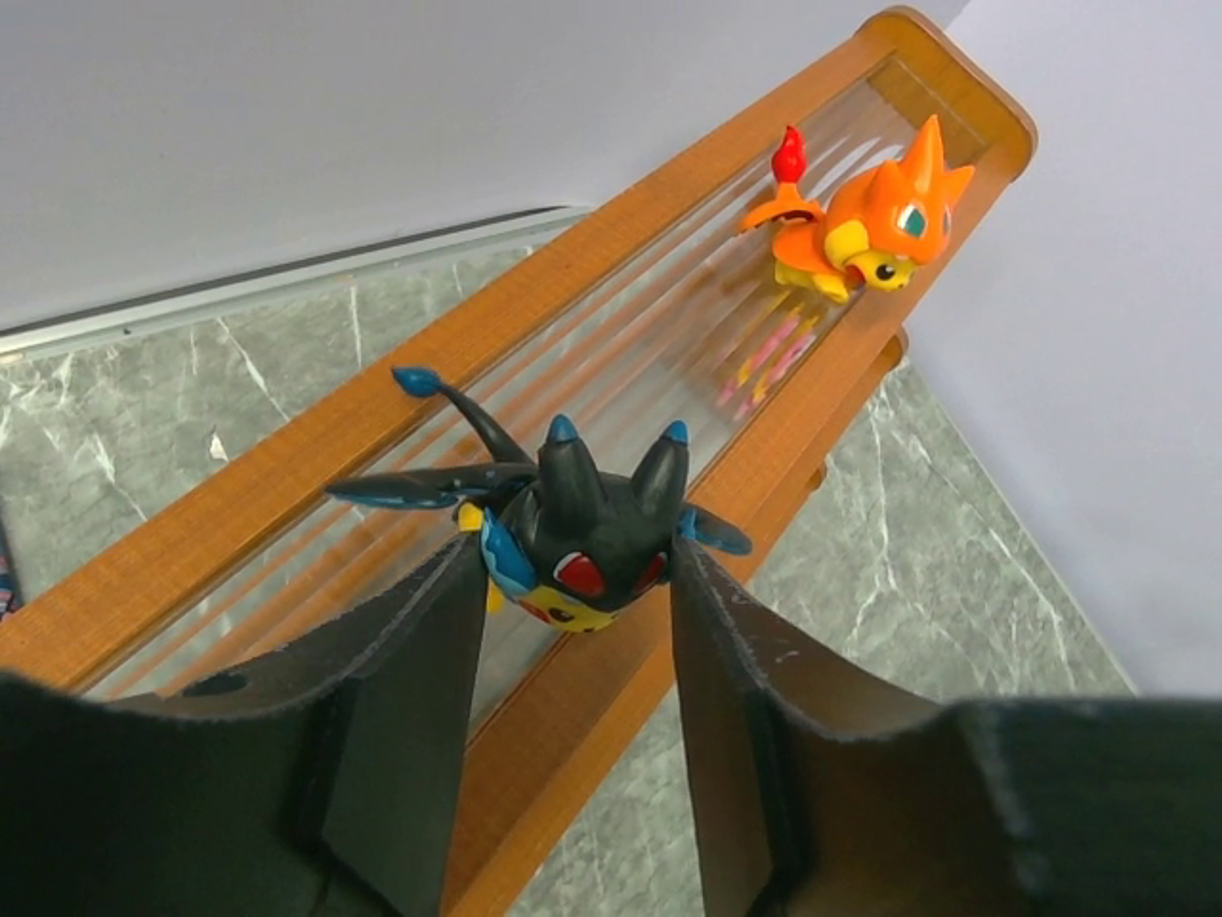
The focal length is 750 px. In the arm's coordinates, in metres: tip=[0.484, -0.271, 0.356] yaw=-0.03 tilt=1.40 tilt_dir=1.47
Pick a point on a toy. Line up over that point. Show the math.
Toy: at (575, 535)
Going straight down, the gripper lands at: (578, 552)
Offset right in the image: about -0.004 m
Offset up in the image: about -0.001 m
Image right, in the arm's axes = (cos(yaw), sin(yaw)) = (cos(-0.03), sin(-0.03)) = (1.000, -0.030)
Image up, in the arm's axes = (-sin(yaw), cos(yaw)) = (0.030, 1.000)
Move = offset right * image right + offset up * image up = -0.004 * (1.000, -0.030) + (-0.001) * (0.030, 1.000) = (-0.004, -0.001) m
Goal = tip + move = (0.484, -0.271) + (-0.004, -0.001) = (0.480, -0.272) m
Length of the move = sqrt((-0.004)^2 + (-0.001)^2) = 0.004 m
Lined up before moving (within 0.02 m)? 0.004 < 0.02, so yes
